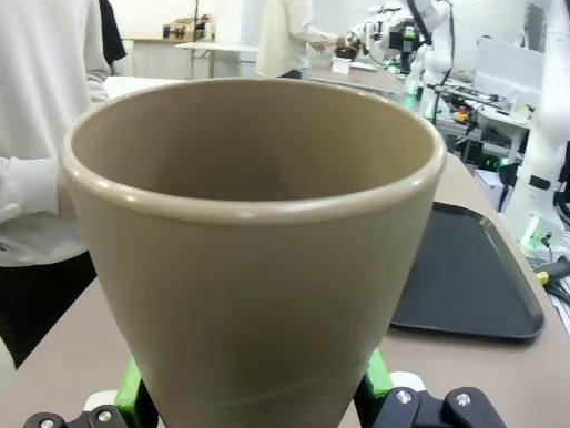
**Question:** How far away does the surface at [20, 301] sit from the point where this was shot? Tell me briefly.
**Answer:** The surface at [20, 301] lies at roughly 52.8 centimetres from the camera.

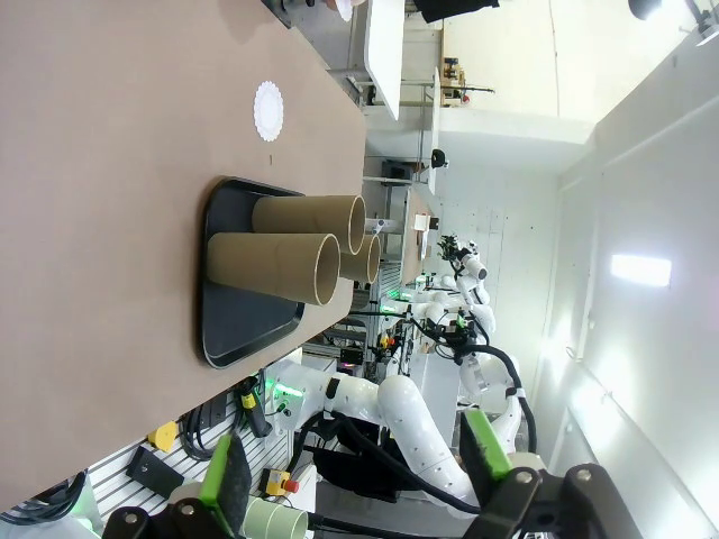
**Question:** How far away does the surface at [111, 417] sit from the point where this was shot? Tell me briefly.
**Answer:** The surface at [111, 417] lies at roughly 35.4 centimetres from the camera.

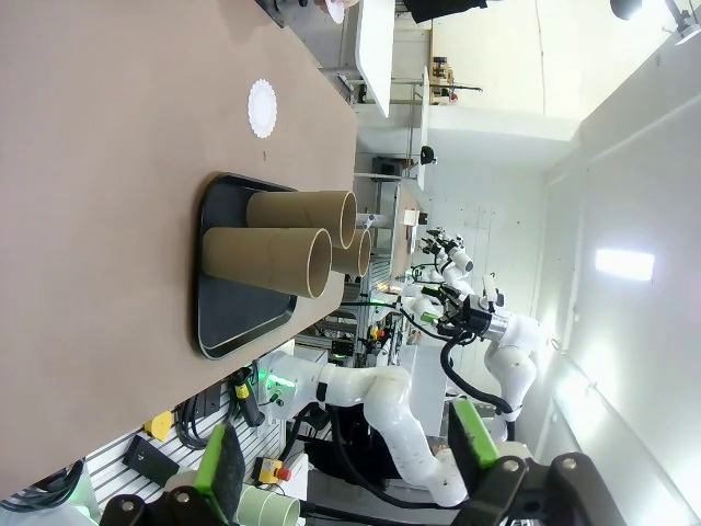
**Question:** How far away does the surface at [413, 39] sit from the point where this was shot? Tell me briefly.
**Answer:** The surface at [413, 39] lies at roughly 401.0 centimetres from the camera.

